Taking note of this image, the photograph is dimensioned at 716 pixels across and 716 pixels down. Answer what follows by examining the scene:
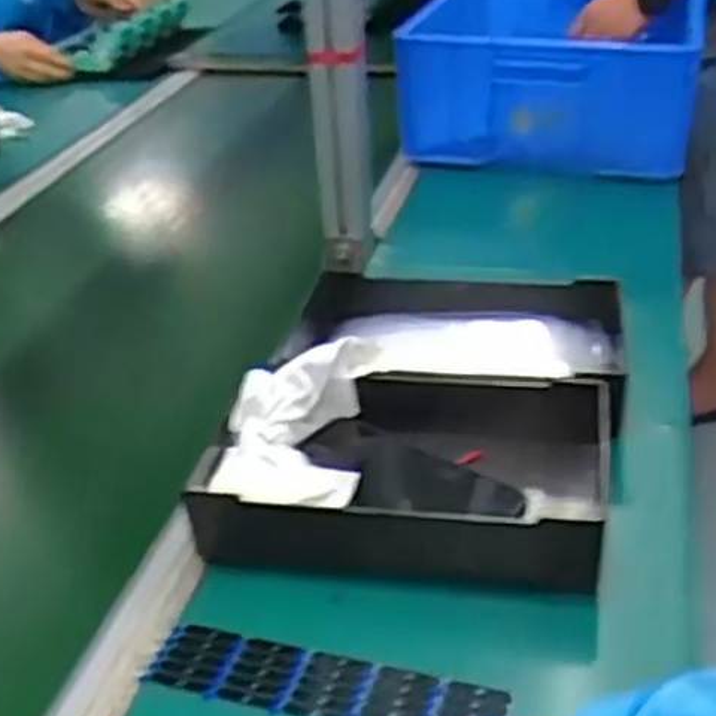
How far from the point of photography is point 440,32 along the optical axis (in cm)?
122.1

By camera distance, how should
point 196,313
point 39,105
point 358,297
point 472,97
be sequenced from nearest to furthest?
point 358,297
point 472,97
point 196,313
point 39,105

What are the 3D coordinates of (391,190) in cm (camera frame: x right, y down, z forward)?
(4.3, -20.5, 129.9)

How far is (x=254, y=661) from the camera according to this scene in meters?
0.574

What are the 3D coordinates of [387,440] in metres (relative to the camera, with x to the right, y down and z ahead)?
(0.022, 0.061, 0.751)

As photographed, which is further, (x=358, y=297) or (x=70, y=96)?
(x=70, y=96)

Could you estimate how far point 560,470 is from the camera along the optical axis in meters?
0.713

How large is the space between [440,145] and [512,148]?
3.93 inches

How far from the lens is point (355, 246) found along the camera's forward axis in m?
1.015

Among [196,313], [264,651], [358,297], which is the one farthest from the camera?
[196,313]

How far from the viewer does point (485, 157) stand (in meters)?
1.258

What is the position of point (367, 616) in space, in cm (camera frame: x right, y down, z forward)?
(0.6, 16.0, 63.2)

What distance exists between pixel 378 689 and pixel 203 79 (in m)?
1.382

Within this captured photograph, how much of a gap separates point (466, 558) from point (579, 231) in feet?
1.987

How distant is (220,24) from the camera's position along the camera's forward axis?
2.142 metres

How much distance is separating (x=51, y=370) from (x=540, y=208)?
0.576 meters

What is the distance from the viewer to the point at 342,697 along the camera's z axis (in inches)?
21.57

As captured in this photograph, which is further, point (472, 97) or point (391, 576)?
point (472, 97)

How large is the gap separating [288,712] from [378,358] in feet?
0.936

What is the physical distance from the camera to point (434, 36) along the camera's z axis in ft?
4.003

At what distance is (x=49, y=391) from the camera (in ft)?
3.795

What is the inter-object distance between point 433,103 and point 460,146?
0.196 ft

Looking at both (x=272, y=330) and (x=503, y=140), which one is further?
(x=272, y=330)
